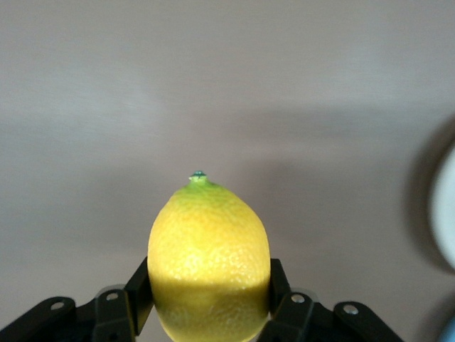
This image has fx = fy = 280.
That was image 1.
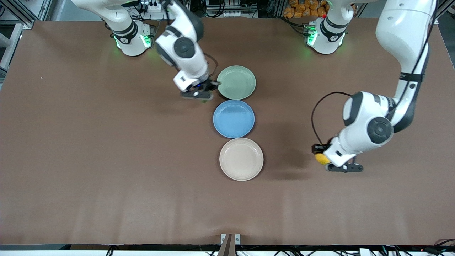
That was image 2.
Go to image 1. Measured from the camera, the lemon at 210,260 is 11.7 centimetres away.
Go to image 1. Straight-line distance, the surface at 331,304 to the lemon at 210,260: 25.5 centimetres.
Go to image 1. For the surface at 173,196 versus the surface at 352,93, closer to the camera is the surface at 173,196.
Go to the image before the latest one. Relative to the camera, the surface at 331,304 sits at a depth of 31.0 centimetres.
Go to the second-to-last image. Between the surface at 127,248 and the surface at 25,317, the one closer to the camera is the surface at 25,317.
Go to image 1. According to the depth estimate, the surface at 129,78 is 25.0 centimetres from the camera.
